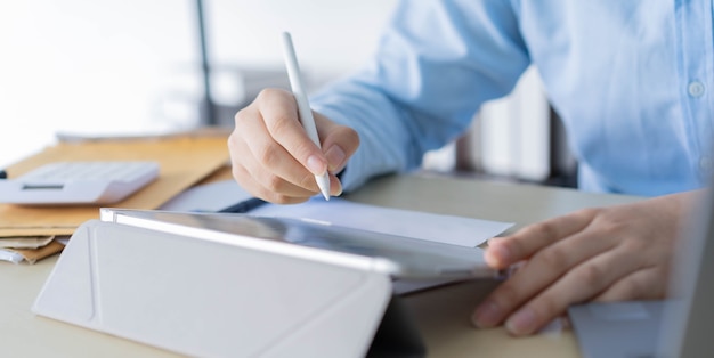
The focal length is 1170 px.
To grasp the white stylus pen, the gripper must open about 9 millimetres.
The actual length of the tablet is close to 244 millimetres.
From the camera's viewpoint, the farther of the white stylus pen and the tablet is the white stylus pen.
